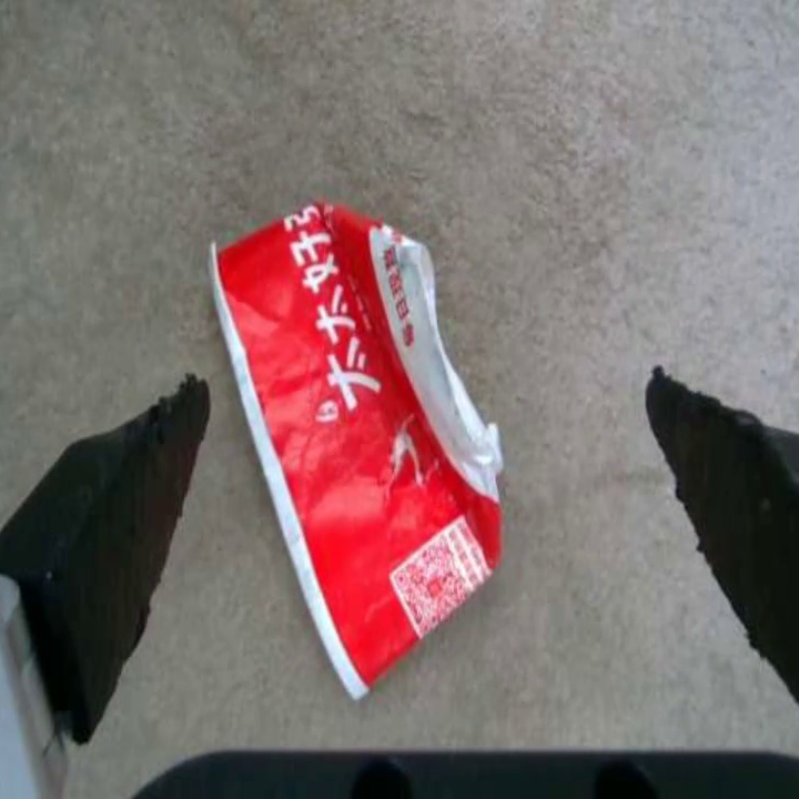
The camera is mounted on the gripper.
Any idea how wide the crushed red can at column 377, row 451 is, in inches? 3.5
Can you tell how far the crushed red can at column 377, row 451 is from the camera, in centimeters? 23.1
